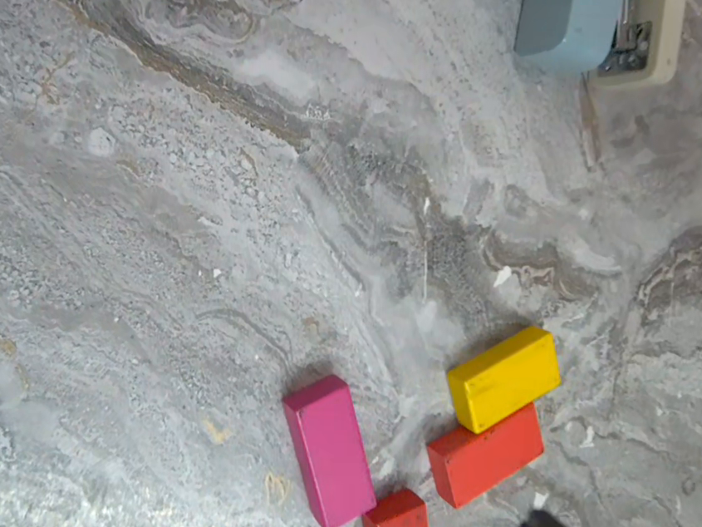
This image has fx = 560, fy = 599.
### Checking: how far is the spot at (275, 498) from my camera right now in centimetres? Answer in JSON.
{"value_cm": 26.4}

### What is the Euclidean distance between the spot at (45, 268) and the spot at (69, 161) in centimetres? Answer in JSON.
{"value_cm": 4.0}

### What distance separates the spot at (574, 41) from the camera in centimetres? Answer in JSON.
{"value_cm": 26.9}

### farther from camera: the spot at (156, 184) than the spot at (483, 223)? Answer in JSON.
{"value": false}

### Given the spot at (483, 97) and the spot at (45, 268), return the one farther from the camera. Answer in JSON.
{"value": "spot at (483, 97)"}

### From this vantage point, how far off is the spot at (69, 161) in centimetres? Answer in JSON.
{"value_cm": 19.6}

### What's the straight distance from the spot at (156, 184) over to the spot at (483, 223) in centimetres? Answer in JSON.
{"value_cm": 16.7}

